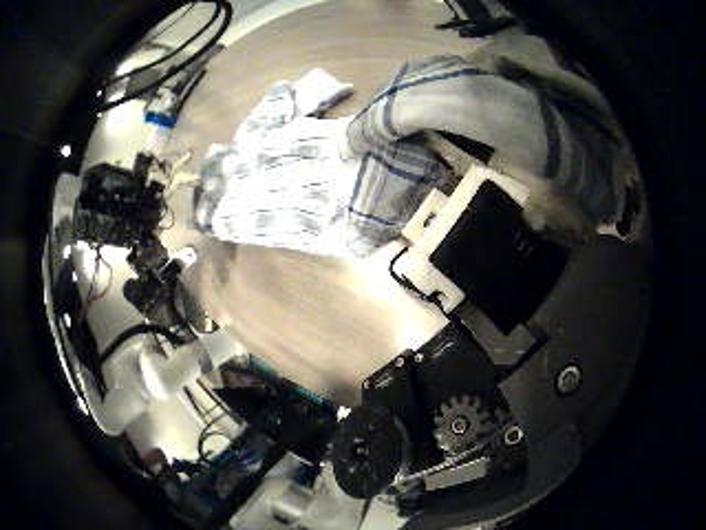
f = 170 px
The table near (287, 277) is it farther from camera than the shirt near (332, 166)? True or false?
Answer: true
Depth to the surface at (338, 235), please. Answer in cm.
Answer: Approximately 18.5 cm.
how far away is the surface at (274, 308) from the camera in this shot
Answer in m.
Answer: Looks like 0.255 m.
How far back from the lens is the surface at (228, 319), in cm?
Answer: About 31.3 cm from the camera.
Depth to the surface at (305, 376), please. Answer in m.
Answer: Looks like 0.257 m.
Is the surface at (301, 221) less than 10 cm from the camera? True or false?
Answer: false
